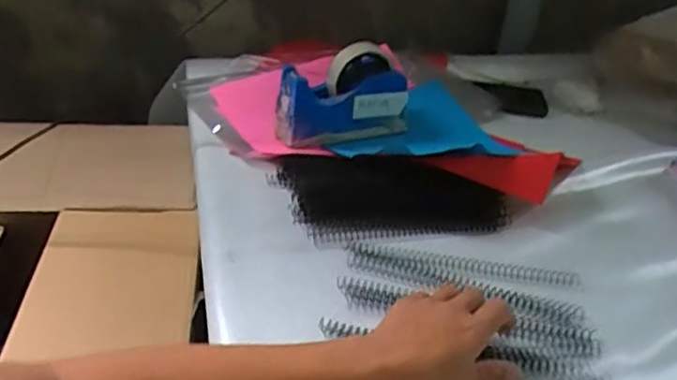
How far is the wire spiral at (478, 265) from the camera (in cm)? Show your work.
Endpoints: (348, 248), (580, 282)
True span ≈ 22.3 cm
Apparent span = √((580 - 348)² + (282 - 248)²) = 234 px
Focal length ≈ 610 px
Distance = focal length × true span / apparent span = 610 × 22.3 / 234 = 58.1 cm
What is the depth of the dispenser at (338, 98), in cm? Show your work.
Endpoints: (277, 96), (408, 96)
True span ≈ 16.4 cm
Apparent span = 408 - 277 = 131 px
Distance = focal length × true span / apparent span = 610 × 16.4 / 131 = 76.4 cm
